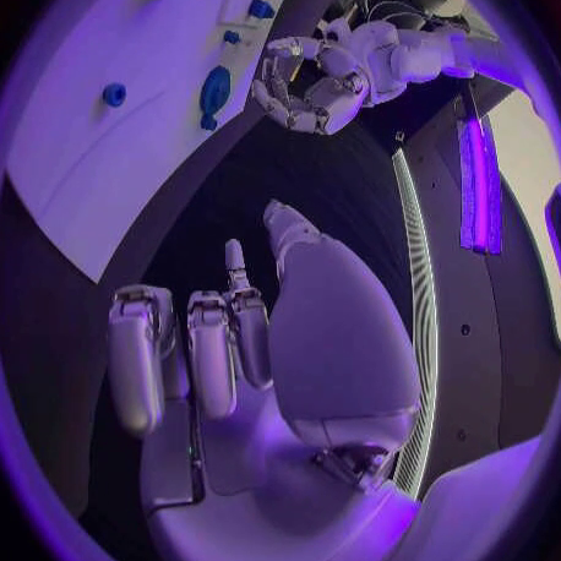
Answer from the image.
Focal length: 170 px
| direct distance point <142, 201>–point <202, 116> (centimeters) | 13 |
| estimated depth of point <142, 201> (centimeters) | 15 |
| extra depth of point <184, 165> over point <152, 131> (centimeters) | 11 |
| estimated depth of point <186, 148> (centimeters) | 19 |
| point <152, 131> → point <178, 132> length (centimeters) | 5 |
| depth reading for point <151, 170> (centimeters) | 14 |
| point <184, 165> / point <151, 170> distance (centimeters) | 10 |
